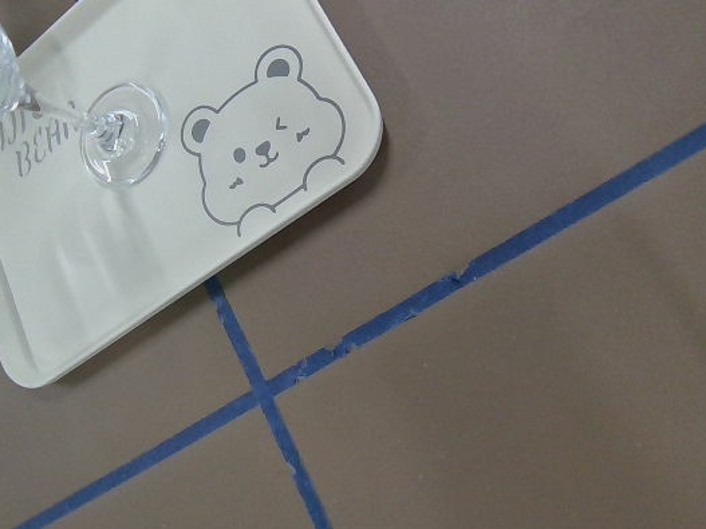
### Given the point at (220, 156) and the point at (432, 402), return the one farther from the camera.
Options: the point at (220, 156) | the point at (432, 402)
the point at (220, 156)

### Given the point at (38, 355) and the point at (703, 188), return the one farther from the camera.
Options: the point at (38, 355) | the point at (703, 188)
the point at (38, 355)

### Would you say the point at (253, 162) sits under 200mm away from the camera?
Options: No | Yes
No

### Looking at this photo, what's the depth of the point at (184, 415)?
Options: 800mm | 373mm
373mm

